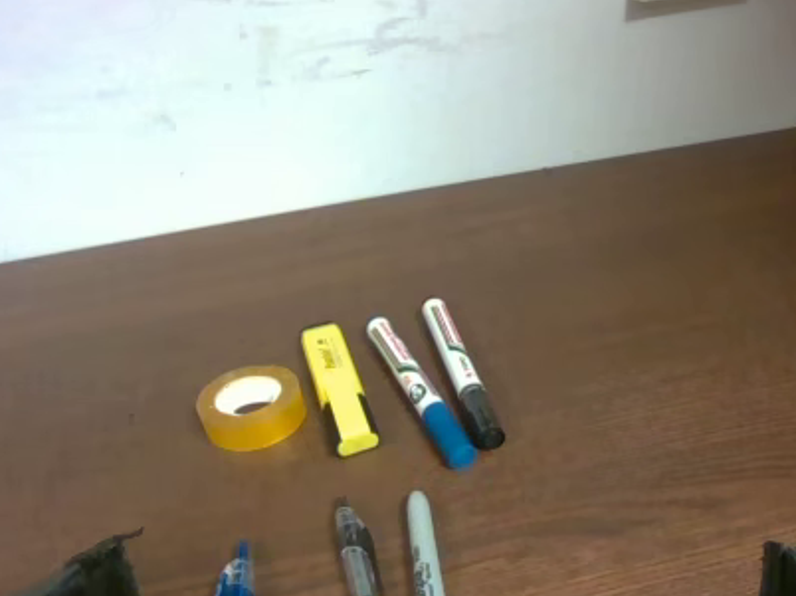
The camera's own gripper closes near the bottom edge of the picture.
Query: How far ahead of your fingertips is the tape roll at pixel (252, 410), counting only the way the gripper faces, in centimeters? Reply in plain English.
Result: 24.1 cm more.
Query: Left or right: which way must the jaws travel to line up with the tape roll at pixel (252, 410)? Reply in plain English.
Result: Hmm, left.
